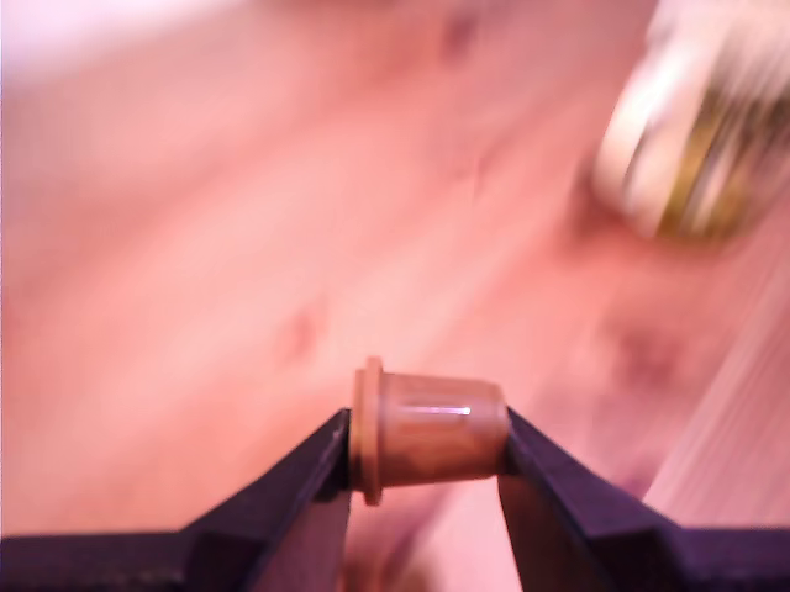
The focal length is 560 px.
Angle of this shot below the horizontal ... 48°
